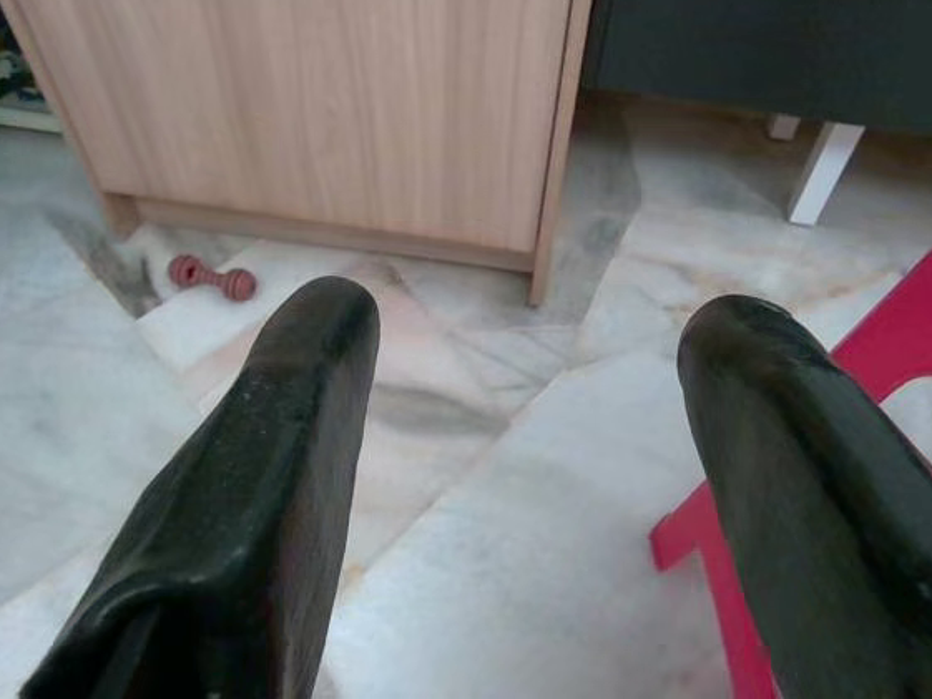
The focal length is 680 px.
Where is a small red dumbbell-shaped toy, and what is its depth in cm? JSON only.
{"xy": [213, 276], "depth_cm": 82.5}
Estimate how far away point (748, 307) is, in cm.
9.3
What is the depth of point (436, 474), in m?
0.677
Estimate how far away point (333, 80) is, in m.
0.663
